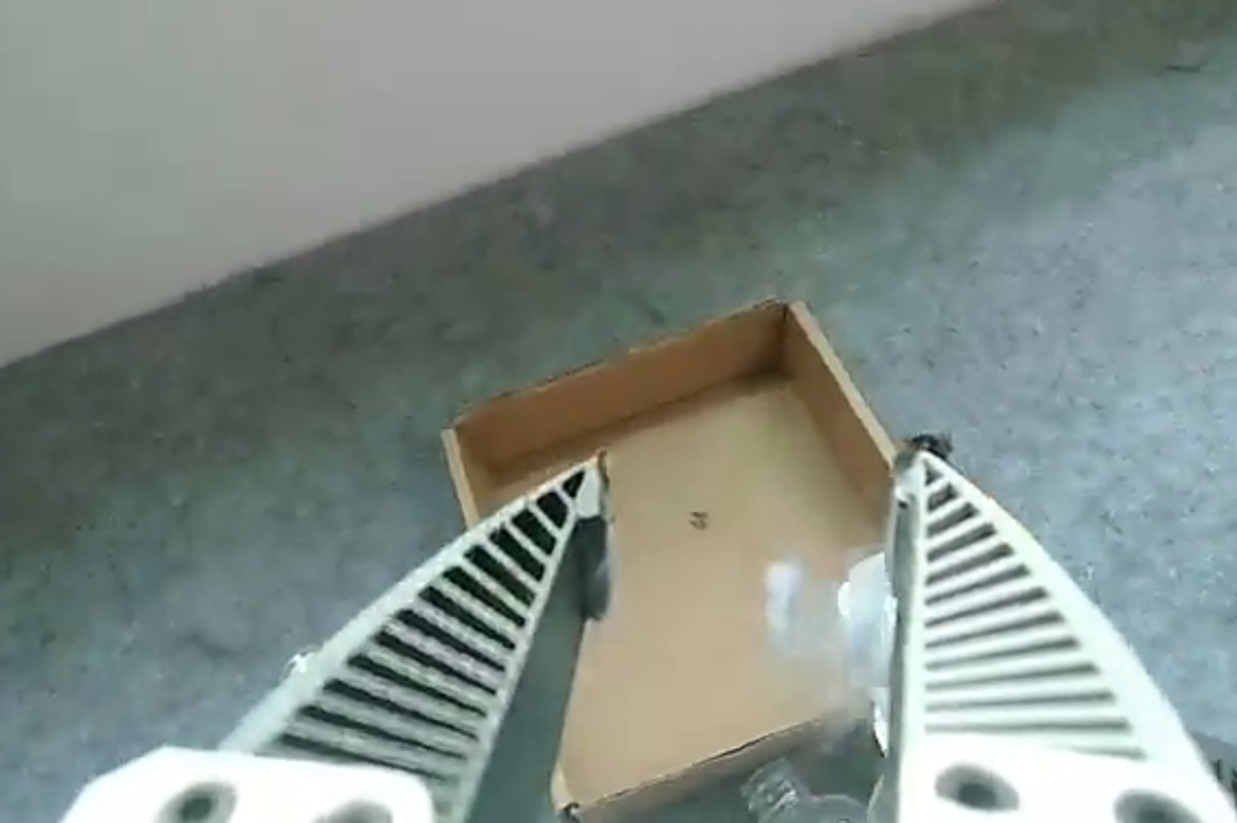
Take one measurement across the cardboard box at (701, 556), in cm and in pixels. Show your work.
Actual size ≈ 16.0 cm
Opposite edges: (628, 353), (770, 749)
Apparent size = sqrt((770 - 628)^2 + (749 - 353)^2) = 421 px
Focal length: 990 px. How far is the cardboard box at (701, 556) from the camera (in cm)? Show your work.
Depth = focal length * actual size / apparent size = 990 * 16.0 / 421 = 37.6 cm
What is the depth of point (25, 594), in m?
0.411
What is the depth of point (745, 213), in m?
0.498
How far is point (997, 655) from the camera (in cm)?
9.1
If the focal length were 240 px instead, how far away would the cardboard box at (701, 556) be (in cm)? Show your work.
Depth = focal length * actual size / apparent size = 240 * 16.0 / 421 = 9.1 cm
